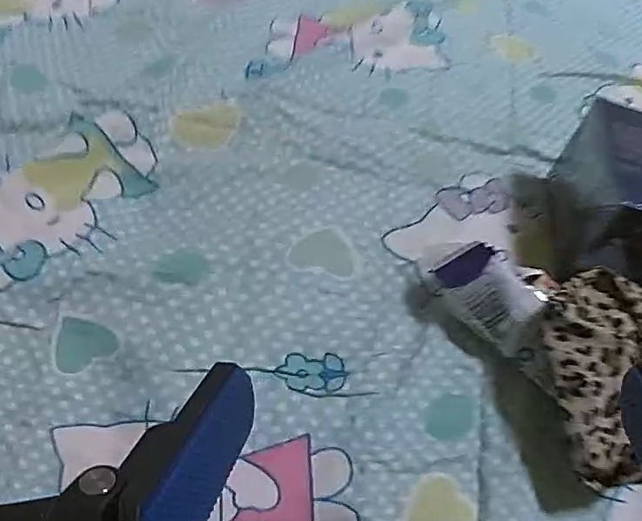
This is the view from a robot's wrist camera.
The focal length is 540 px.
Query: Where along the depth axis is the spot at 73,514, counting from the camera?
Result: 0.08 metres
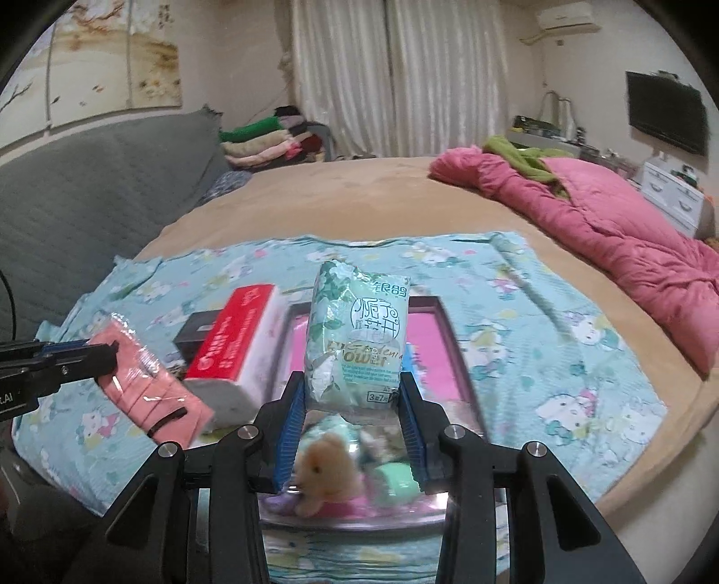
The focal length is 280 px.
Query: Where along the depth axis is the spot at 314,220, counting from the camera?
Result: 0.78 metres
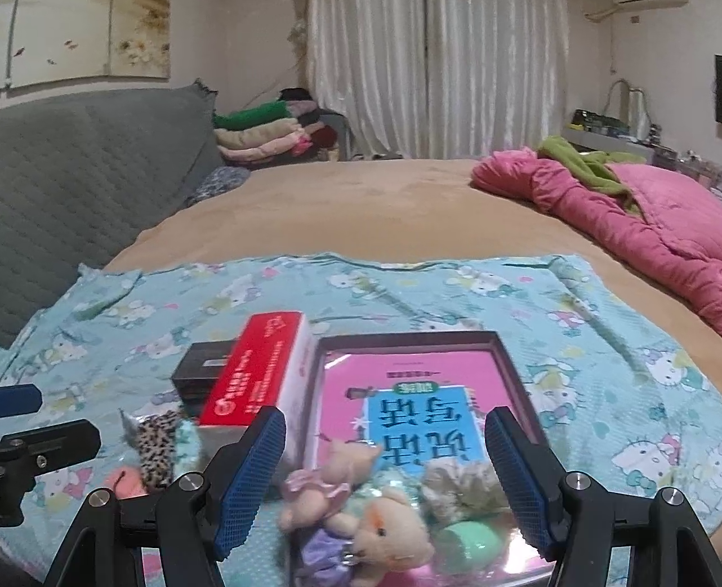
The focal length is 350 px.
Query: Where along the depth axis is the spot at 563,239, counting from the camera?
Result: 0.76 metres
